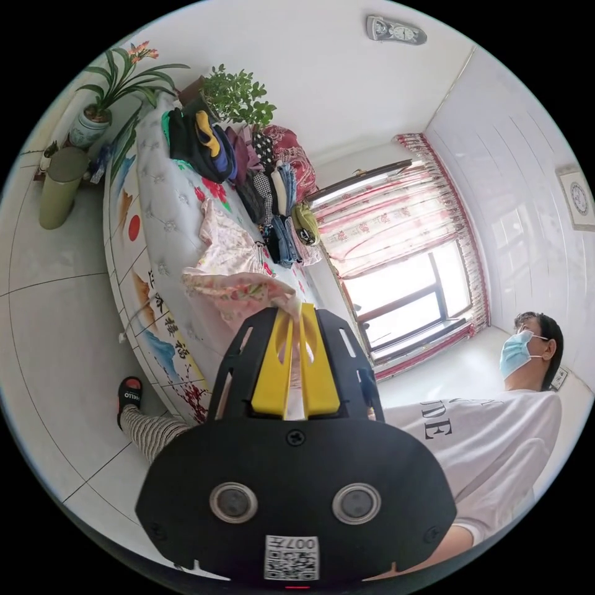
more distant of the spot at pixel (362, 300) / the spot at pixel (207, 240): The spot at pixel (362, 300)
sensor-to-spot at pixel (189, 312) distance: 37.3 centimeters
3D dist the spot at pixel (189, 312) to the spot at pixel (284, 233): 84.6 centimeters
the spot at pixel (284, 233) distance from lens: 106.3 centimeters
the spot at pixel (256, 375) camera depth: 7.1 centimeters
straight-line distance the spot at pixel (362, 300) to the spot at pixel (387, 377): 119.6 centimeters
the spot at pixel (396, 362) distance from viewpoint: 217.8 centimeters
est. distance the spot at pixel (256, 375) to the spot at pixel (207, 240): 49.8 centimeters
